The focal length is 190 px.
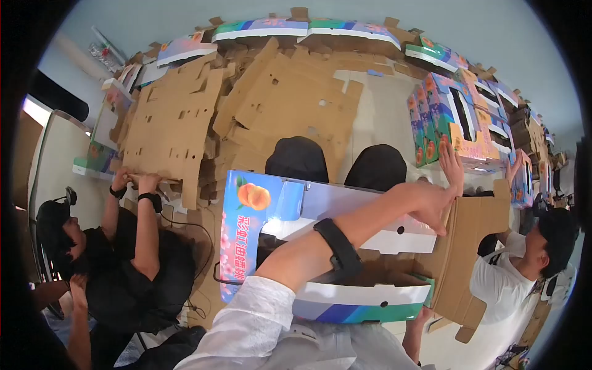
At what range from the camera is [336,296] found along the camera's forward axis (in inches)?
10.64

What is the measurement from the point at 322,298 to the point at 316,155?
278 mm

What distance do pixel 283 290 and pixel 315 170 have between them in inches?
9.75

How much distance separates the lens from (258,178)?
281mm

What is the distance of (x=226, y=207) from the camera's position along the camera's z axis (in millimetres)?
286

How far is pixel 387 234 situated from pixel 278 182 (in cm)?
19.7

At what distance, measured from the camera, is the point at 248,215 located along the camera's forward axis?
0.927 ft

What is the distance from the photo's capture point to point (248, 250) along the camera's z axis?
0.282 m

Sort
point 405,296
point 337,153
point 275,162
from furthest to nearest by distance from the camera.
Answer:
1. point 337,153
2. point 275,162
3. point 405,296

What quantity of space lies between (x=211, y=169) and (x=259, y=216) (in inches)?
22.64

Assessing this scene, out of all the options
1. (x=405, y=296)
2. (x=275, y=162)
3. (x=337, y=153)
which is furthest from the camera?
(x=337, y=153)

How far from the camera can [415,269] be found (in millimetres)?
335

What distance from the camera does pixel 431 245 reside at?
0.285 metres

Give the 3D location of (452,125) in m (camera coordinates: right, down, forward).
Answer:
(0.573, -0.226, 0.521)

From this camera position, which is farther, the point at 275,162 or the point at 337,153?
the point at 337,153

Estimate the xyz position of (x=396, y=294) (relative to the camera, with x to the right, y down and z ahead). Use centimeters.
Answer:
(16.6, 19.0, 25.9)

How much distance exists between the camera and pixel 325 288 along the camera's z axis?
0.271 meters

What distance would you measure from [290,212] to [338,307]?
0.188 m

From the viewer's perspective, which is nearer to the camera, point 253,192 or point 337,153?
point 253,192

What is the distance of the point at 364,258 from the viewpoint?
362 millimetres

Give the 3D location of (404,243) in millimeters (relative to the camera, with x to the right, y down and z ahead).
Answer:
(183, 102, 285)

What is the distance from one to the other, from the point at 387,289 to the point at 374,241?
0.091 m

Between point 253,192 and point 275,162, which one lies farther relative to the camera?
point 275,162
